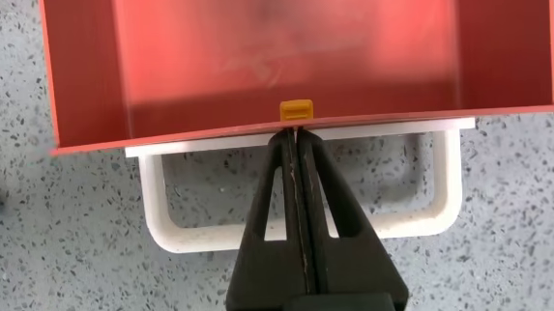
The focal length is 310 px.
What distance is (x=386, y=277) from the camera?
71 millimetres

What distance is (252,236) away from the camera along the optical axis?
83 millimetres

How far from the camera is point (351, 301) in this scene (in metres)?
0.062

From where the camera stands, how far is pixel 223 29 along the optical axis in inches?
6.51

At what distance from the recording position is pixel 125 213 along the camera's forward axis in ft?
0.586

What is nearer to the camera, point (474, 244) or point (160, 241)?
point (160, 241)

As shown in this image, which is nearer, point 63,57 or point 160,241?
point 63,57

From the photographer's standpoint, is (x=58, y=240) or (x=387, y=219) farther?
(x=58, y=240)

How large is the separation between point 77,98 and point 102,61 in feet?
0.100

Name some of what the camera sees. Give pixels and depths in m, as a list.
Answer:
- white loop handle (174, 234): 0.157 m

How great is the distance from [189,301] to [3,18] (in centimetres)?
19.8

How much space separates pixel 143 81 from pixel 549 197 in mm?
236

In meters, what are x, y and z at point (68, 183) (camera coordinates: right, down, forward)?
(-0.122, 0.016, 0.178)

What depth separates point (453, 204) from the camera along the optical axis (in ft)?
0.487

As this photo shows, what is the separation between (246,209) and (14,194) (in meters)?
0.137

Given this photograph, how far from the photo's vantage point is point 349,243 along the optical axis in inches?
3.11

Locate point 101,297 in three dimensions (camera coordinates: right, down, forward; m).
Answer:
(-0.104, 0.084, 0.180)

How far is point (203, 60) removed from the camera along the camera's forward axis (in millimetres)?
166
